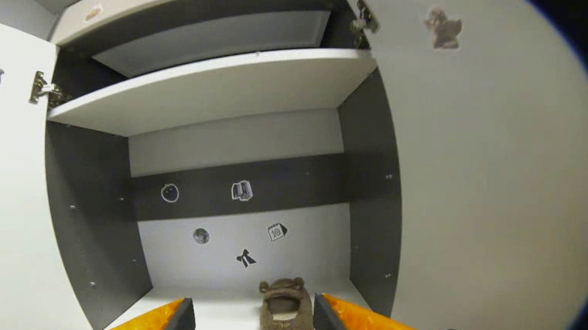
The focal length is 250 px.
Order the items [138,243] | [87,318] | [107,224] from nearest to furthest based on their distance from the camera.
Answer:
1. [87,318]
2. [107,224]
3. [138,243]

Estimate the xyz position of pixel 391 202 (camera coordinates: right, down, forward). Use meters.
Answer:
(0.134, 0.054, 0.315)

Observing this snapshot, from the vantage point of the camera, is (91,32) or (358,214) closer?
(91,32)

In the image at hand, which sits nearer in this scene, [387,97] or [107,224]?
[387,97]

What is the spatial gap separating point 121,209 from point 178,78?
0.367 metres

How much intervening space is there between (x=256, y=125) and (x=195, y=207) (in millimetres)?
250

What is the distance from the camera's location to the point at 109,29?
25.4cm

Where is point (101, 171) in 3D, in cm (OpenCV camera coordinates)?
(-36.9, 0.5, 37.5)

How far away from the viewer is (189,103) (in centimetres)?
36.8

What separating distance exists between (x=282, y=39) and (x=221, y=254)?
556 millimetres

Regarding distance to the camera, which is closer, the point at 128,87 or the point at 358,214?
the point at 128,87

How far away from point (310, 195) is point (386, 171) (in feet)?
0.788

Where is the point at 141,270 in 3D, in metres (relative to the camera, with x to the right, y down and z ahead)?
(-0.356, 0.282, 0.457)

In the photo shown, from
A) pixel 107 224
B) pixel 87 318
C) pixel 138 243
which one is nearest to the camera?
pixel 87 318

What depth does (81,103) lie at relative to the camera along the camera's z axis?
0.790ft

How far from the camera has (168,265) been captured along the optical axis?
1.625ft

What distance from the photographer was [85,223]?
298mm

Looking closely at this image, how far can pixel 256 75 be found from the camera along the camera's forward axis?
0.302 m

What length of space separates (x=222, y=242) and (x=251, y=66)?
42.6 centimetres

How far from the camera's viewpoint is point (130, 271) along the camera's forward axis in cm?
40.5

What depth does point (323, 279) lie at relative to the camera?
0.526 m

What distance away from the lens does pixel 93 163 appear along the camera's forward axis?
0.349m

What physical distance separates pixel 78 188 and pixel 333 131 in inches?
20.66
